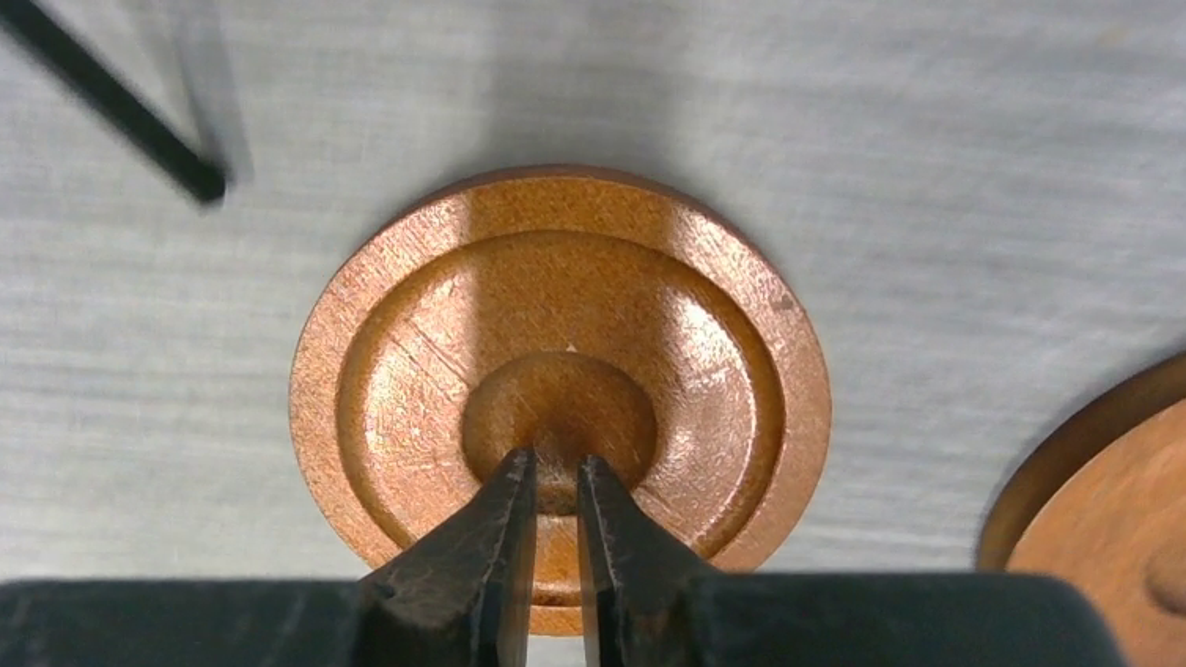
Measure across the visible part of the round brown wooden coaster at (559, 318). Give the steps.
True size ≈ 10.9 cm
Opposite edges: (310, 487), (799, 303)
Apparent size = √((799 − 310)² + (487 − 303)²) = 522 px
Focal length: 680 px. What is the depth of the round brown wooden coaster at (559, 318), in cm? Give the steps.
Distance = focal length × true size ÷ apparent size = 680 × 10.9 ÷ 522 = 14.2 cm
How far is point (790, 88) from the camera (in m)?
0.117
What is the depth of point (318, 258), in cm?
13.3
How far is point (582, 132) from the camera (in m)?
0.121
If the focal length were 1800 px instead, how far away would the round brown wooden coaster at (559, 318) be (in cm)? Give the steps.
Distance = focal length × true size ÷ apparent size = 1800 × 10.9 ÷ 522 = 37.6 cm
